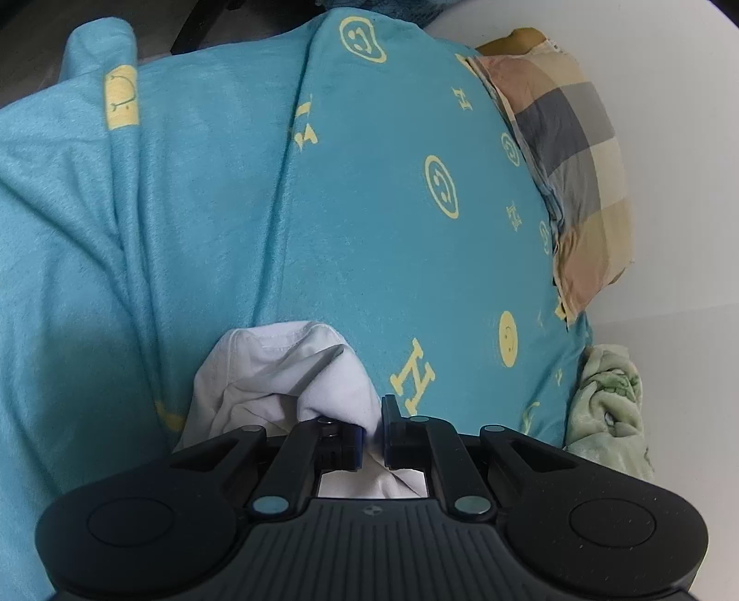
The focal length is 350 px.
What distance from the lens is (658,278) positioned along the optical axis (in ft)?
3.021

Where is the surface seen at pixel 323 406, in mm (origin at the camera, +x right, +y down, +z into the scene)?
(-16, 27, 111)

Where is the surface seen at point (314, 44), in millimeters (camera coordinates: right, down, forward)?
(-52, -246, 226)

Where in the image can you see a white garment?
(287, 370)

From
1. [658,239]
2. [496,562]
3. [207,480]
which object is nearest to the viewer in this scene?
[496,562]

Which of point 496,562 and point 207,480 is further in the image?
point 207,480

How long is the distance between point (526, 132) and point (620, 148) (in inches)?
17.43

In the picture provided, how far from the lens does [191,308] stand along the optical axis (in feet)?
0.459

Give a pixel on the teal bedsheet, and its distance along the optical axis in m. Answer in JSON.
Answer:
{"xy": [370, 232], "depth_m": 0.248}

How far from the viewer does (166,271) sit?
13.0 centimetres

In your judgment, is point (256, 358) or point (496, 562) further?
point (256, 358)

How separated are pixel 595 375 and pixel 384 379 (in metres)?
0.709

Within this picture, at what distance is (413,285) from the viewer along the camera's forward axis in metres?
0.278

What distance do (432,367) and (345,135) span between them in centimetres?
20.0

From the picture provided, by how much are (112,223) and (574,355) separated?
873 mm

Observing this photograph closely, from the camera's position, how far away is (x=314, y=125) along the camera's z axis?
0.711ft

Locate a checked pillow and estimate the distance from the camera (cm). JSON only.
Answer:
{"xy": [572, 175], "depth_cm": 67.2}

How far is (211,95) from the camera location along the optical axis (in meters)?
0.161

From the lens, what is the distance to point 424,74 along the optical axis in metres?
0.366

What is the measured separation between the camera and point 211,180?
6.20 inches
